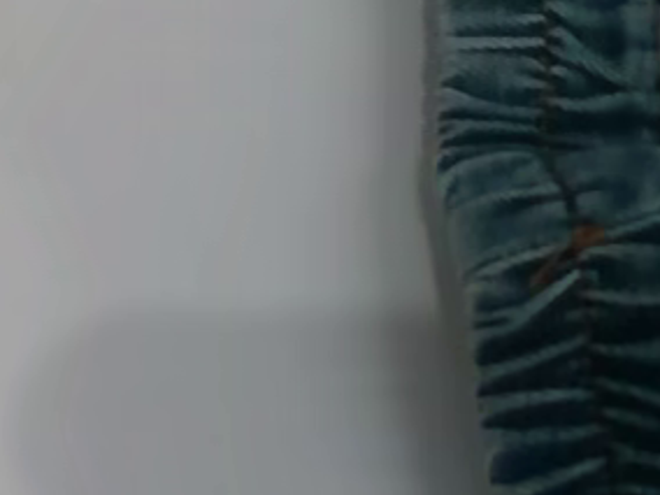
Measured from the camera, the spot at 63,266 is 24.9 cm away.
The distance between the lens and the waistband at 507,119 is 26.2 cm.
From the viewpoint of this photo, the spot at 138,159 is 25.9 cm away.
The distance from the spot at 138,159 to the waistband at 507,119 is 6.8 cm.
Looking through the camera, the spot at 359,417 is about 24.2 cm away.
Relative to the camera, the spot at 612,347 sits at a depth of 23.8 cm.
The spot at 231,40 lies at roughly 27.2 cm from the camera.
